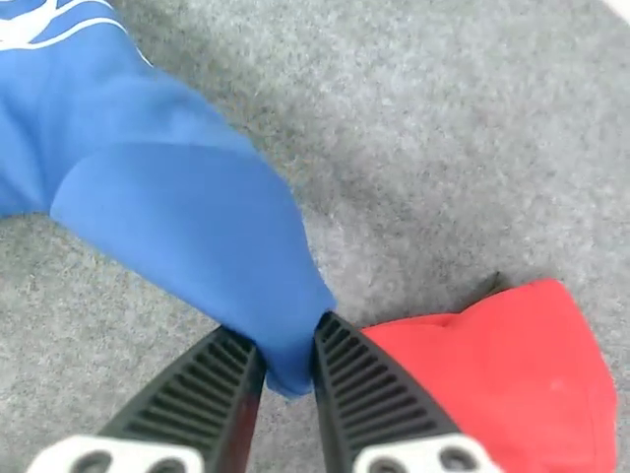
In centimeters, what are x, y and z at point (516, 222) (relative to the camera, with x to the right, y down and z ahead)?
(15.0, -1.2, 34.9)

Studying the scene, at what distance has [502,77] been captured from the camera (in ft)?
1.123

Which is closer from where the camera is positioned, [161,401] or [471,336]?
[161,401]

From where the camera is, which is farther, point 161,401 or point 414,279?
point 414,279

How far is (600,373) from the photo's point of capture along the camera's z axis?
0.982 ft

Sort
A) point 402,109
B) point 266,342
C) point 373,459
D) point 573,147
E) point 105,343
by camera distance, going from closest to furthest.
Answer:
1. point 373,459
2. point 266,342
3. point 105,343
4. point 402,109
5. point 573,147

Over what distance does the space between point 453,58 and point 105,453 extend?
33.6 centimetres

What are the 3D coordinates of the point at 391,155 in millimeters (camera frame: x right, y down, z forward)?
(48, -59, 321)

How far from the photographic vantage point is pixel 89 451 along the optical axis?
0.231ft

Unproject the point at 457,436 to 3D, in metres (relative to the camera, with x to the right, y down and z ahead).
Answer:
(0.023, 0.035, 0.078)

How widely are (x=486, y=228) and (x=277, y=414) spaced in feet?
0.676

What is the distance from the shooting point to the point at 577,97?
360mm

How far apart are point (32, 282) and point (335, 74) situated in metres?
0.232

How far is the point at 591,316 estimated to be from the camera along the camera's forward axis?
0.369m

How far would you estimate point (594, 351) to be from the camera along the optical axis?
30.1 centimetres

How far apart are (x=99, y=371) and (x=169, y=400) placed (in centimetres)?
22.2

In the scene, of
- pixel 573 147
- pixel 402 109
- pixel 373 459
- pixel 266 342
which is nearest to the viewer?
pixel 373 459

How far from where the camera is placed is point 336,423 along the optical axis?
0.087 metres

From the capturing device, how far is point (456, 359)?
0.281m

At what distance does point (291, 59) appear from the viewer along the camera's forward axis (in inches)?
11.85

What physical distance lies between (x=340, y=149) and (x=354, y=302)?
10.8 centimetres

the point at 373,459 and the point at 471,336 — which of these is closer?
the point at 373,459
